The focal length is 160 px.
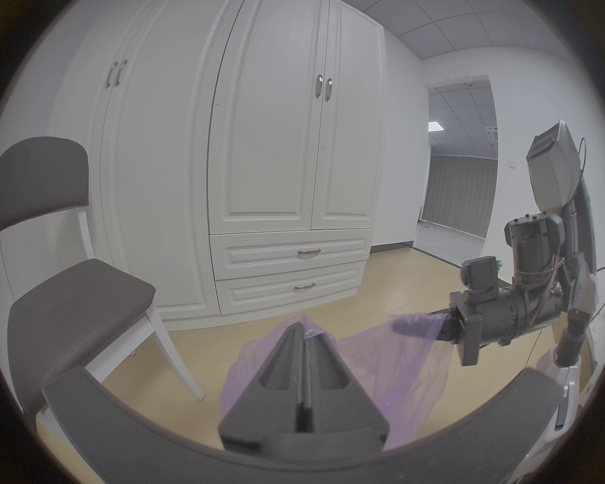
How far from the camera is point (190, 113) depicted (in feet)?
1.20

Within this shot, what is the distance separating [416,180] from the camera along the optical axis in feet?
5.91

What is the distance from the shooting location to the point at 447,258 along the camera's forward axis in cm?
178.2

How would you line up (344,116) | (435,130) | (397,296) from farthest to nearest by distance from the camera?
(435,130), (397,296), (344,116)

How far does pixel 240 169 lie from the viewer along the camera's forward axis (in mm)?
502

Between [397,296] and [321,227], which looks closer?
[321,227]

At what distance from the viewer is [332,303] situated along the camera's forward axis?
0.91 metres

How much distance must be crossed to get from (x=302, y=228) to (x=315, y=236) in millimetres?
73

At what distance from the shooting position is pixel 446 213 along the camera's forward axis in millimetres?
4989

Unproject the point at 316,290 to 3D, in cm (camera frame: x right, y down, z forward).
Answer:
(7.1, 25.2, 82.7)

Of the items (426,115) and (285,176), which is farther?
(426,115)

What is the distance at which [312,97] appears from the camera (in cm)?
50.3

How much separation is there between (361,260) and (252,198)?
0.66 m

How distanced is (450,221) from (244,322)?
7.36 metres

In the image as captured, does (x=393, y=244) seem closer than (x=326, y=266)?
No

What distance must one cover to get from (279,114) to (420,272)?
66.76 inches

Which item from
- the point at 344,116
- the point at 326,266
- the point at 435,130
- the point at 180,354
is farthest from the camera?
the point at 435,130

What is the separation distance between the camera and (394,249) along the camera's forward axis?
2018 mm

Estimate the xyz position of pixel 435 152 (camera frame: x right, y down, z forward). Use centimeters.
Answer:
(517.5, -348.7, 474.6)

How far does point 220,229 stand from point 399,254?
1.99m

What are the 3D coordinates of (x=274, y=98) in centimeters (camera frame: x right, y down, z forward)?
(-9.8, -50.9, 45.5)

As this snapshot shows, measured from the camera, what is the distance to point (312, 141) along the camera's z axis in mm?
568

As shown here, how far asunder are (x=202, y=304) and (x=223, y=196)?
0.45m
